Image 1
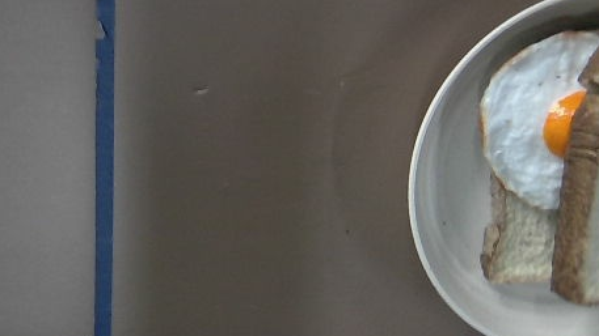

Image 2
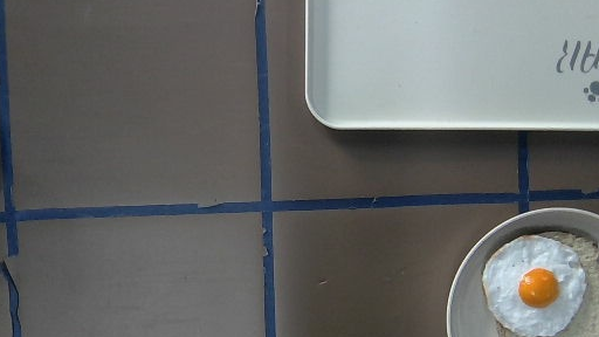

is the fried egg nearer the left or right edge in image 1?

Right.

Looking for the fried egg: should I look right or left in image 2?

Right.

